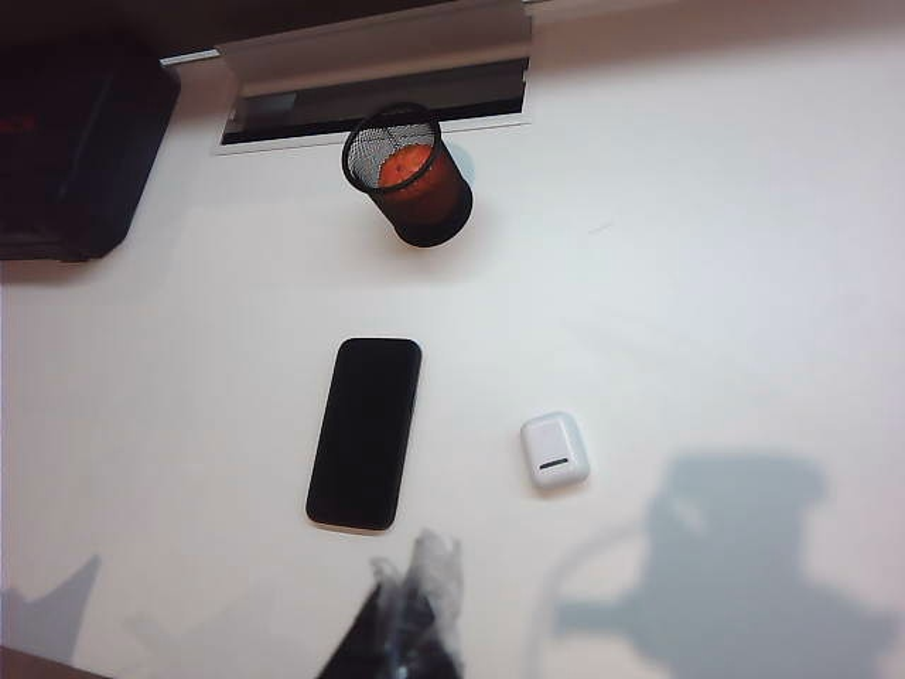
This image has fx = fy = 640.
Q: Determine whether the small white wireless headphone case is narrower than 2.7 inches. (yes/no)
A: Yes.
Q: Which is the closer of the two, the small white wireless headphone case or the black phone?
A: The small white wireless headphone case.
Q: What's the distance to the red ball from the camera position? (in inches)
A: 21.9 inches.
